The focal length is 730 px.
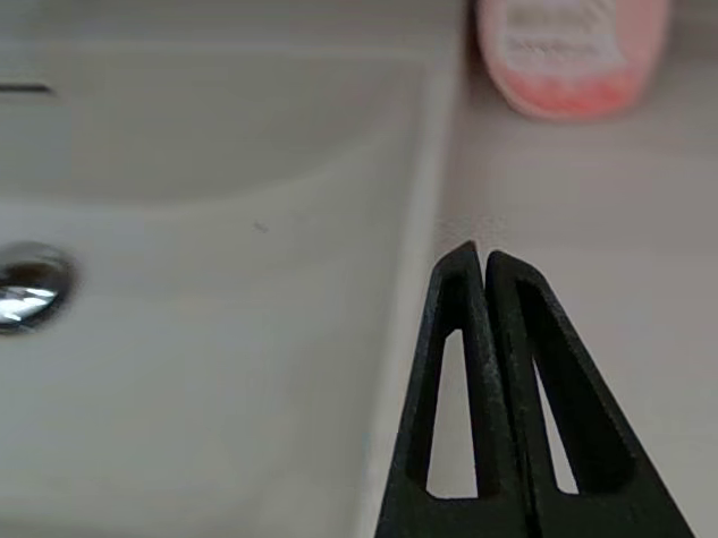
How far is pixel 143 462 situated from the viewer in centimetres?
43.3

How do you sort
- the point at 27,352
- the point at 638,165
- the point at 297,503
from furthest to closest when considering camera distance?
the point at 27,352
the point at 638,165
the point at 297,503

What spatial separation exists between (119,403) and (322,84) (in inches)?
9.18

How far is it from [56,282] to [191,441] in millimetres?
171

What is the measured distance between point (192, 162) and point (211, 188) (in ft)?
0.07

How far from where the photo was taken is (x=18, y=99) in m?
0.52

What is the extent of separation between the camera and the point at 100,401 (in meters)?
0.47

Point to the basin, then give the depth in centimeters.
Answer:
(161, 366), 46.9 centimeters

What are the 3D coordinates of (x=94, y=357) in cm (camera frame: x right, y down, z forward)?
(-16.9, 5.8, 48.8)

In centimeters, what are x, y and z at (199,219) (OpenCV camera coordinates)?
(-11.1, -3.5, 52.9)

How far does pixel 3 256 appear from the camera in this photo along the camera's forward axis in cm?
54.1

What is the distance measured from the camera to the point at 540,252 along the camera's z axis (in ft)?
1.35

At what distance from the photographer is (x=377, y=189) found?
449 mm

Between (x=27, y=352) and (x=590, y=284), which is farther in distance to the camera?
(x=27, y=352)

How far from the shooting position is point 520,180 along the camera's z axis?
0.44 m

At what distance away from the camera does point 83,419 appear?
46.2 cm

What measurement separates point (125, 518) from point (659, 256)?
33.4 centimetres

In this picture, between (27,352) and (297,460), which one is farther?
(27,352)
